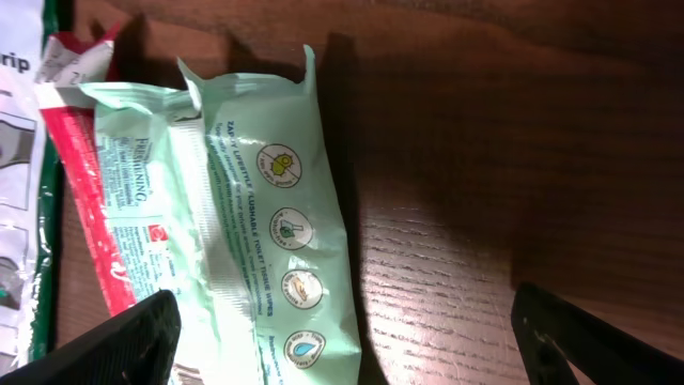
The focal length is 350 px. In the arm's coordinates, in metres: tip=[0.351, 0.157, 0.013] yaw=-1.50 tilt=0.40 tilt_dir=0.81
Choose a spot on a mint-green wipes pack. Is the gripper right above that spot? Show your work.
Mint-green wipes pack: pixel (224, 218)
Going straight down, the gripper lands at: (347, 302)
Gap right in the picture ≈ -0.033 m
Gap up in the picture ≈ 0.026 m
Picture right, in the arm's axes = (cos(yaw), sin(yaw)) = (cos(-1.50), sin(-1.50)) = (0.071, -0.997)
Picture up, in the arm's axes = (-sin(yaw), cos(yaw)) = (0.997, 0.071)
Move = gap right × picture right + gap up × picture up = -0.033 × (0.071, -0.997) + 0.026 × (0.997, 0.071) = (0.024, 0.035) m
Goal = tip + move = (0.351, 0.157) + (0.024, 0.035) = (0.375, 0.192) m
Distance to move = √(0.024² + 0.035²) = 0.042 m
Lined up (within 0.02 m)? 0.042 ≥ 0.02, so no
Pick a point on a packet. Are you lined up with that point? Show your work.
Packet: pixel (77, 60)
Going straight down, the gripper lands at: (347, 302)
Gap right in the picture ≈ -0.089 m
Gap up in the picture ≈ 0.073 m
Picture right, in the arm's axes = (cos(yaw), sin(yaw)) = (cos(-1.50), sin(-1.50)) = (0.071, -0.997)
Picture up, in the arm's axes = (-sin(yaw), cos(yaw)) = (0.997, 0.071)
Move = gap right × picture right + gap up × picture up = -0.089 × (0.071, -0.997) + 0.073 × (0.997, 0.071) = (0.066, 0.094) m
Goal = tip + move = (0.351, 0.157) + (0.066, 0.094) = (0.417, 0.251) m
Distance to move = √(0.066² + 0.094²) = 0.115 m
Lined up (within 0.02 m)? 0.115 ≥ 0.02, so no
